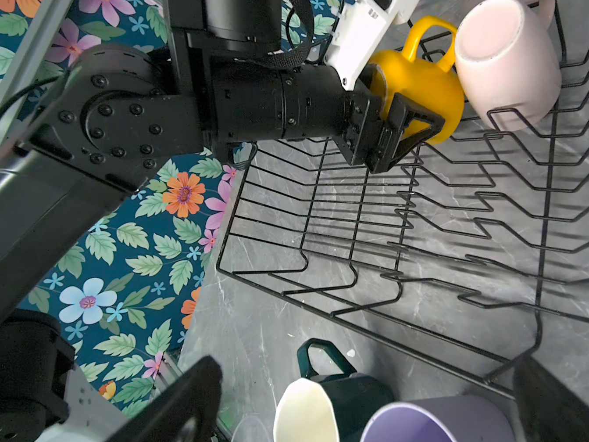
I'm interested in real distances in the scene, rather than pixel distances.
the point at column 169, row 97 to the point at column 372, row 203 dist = 288 millimetres
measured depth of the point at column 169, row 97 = 196 millimetres
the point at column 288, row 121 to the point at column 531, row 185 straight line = 243 millimetres
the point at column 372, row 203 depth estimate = 410 millimetres
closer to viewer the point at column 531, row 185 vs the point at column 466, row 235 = The point at column 531, row 185
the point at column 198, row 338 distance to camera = 711 millimetres
